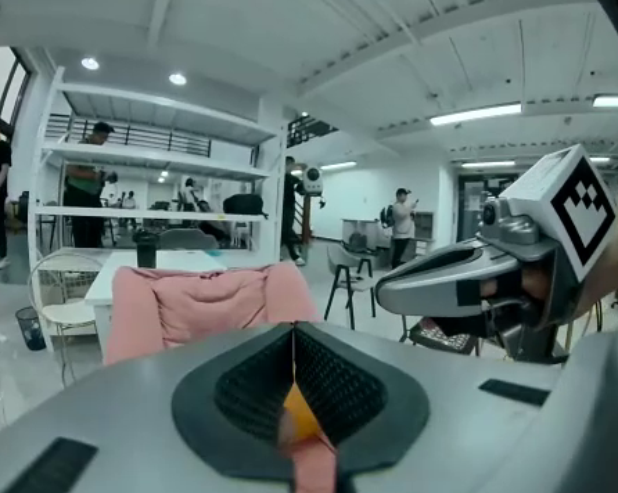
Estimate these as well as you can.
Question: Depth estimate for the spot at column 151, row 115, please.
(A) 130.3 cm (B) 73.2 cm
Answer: A

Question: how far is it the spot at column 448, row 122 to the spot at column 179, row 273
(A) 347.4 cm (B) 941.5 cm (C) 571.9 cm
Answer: A

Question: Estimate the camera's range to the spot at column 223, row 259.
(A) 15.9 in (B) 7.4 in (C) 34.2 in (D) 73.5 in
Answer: D

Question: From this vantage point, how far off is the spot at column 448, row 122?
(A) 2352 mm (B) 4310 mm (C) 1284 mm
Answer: A

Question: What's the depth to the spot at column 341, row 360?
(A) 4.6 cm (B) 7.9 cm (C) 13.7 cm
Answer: B

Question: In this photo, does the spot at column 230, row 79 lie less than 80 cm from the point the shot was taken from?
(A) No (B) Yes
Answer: A

